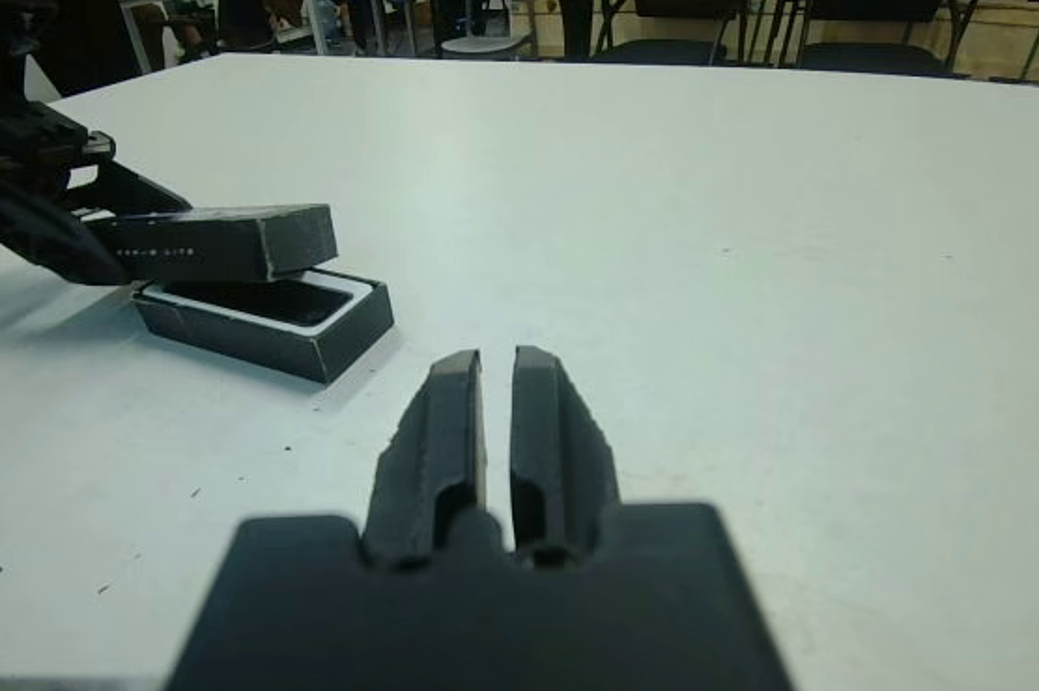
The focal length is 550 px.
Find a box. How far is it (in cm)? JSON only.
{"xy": [279, 329], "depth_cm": 21.8}
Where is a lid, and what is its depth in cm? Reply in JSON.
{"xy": [223, 239], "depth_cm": 23.2}
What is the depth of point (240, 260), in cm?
23.2
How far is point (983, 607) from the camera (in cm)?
14.0
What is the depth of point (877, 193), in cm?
32.7
